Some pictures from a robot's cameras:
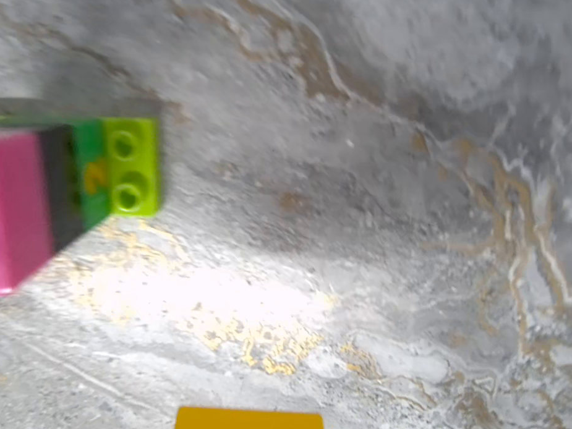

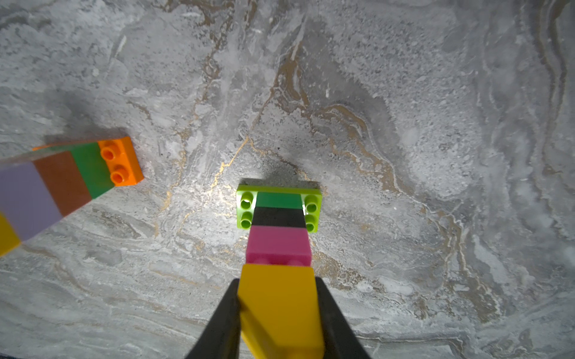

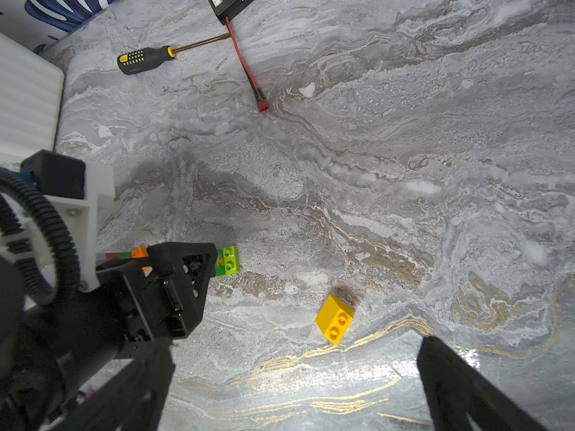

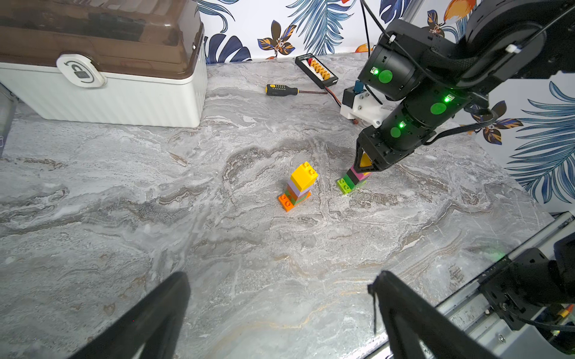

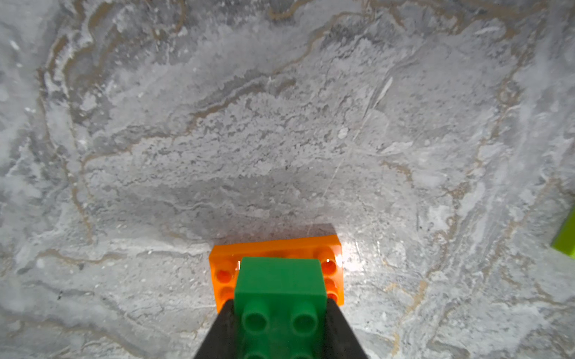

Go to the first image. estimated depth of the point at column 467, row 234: 15.5 cm
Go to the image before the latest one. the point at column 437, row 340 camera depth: 6.2 cm
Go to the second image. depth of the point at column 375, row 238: 16.7 cm
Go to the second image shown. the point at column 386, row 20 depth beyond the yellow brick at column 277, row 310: 3.7 cm
